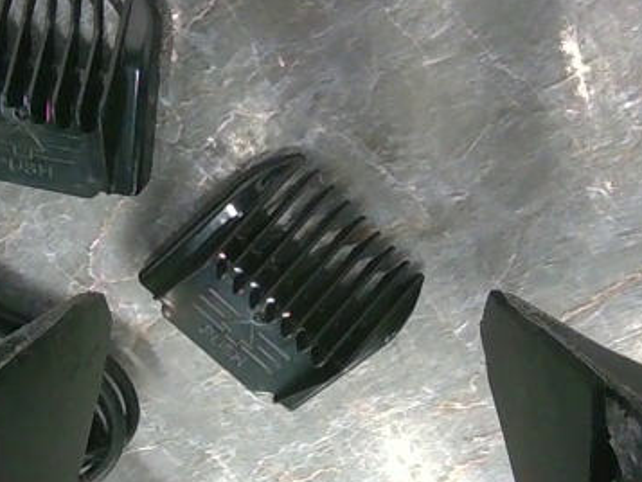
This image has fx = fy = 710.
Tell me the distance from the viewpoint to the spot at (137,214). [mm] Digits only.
158
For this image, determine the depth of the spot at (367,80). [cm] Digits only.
13.9
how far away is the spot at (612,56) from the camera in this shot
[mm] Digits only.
134
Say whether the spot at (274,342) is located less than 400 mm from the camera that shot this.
Yes.
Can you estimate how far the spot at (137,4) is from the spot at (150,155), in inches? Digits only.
1.3
